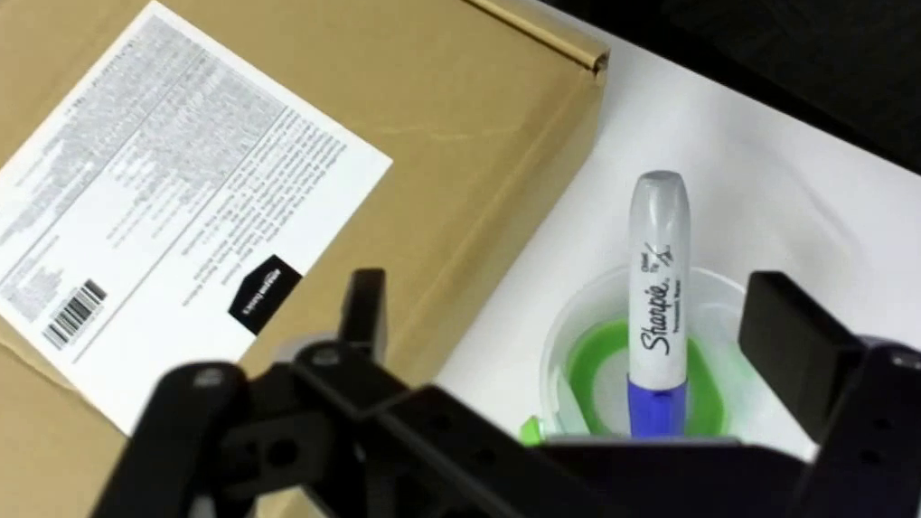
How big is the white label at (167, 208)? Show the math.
Real size: about 13.5 cm
Endpoints: (40, 351), (279, 85)
Size in pixels = sqrt((279 - 40)^2 + (351 - 85)^2) = 358 px
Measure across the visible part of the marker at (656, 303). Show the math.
Real size: about 1.7 cm
Endpoints: (628, 303), (681, 304)
Size in pixels = sqrt((681 - 628)^2 + (304 - 303)^2) = 53 px
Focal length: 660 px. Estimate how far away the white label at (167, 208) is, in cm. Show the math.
Distance from the camera = focal length * real size / size in pixels = 660 * 13.5 / 358 = 24.9 cm
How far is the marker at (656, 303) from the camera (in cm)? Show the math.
Distance from the camera = focal length * real size / size in pixels = 660 * 1.7 / 53 = 21.2 cm
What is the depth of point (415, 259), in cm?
24.0
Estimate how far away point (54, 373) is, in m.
0.243
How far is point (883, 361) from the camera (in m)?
0.116
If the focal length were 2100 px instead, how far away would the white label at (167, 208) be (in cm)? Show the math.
Distance from the camera = focal length * real size / size in pixels = 2100 * 13.5 / 358 = 79.2 cm
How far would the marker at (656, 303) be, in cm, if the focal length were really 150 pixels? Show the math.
Distance from the camera = focal length * real size / size in pixels = 150 * 1.7 / 53 = 4.8 cm
